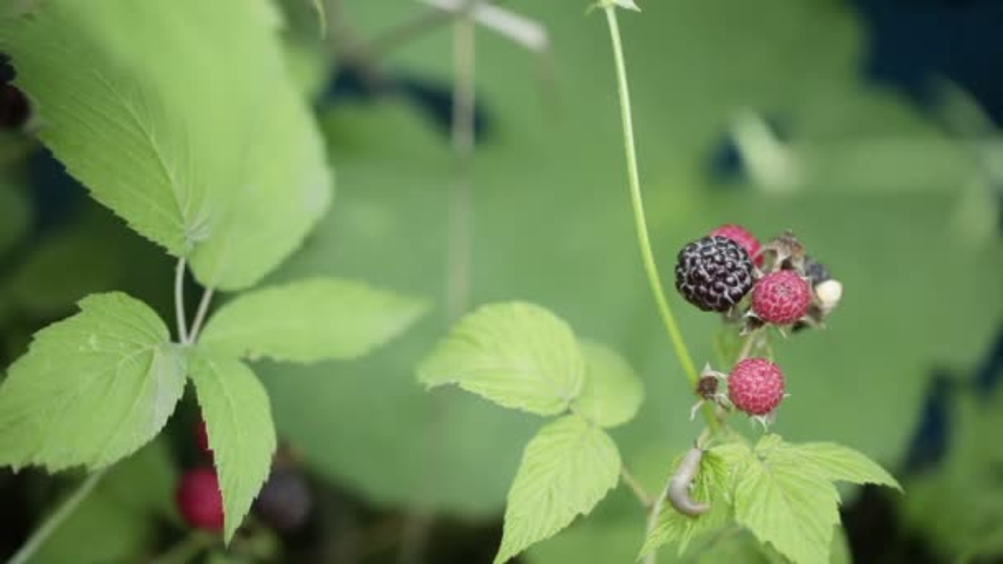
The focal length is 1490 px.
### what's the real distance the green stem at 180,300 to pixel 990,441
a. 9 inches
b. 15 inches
a.

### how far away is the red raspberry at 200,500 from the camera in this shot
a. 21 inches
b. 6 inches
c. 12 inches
c.

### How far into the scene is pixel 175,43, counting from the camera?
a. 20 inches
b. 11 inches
b.

